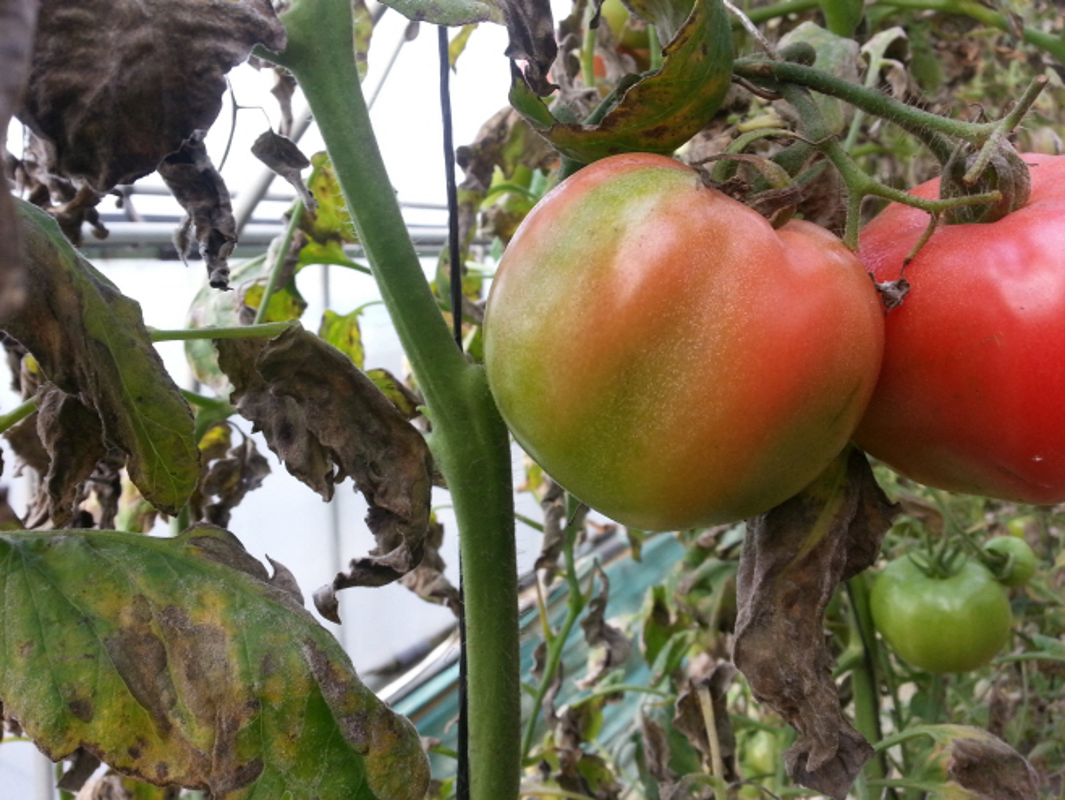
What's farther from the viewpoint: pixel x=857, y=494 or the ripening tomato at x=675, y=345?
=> pixel x=857, y=494
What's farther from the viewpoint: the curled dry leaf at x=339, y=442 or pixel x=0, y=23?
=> the curled dry leaf at x=339, y=442
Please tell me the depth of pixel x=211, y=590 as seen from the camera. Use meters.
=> Roughly 0.288m.
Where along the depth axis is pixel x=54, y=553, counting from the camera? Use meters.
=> Pixel x=54, y=553 sits about 0.289m away.
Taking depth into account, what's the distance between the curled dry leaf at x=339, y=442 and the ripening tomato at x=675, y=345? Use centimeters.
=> My estimate is 9.3cm.
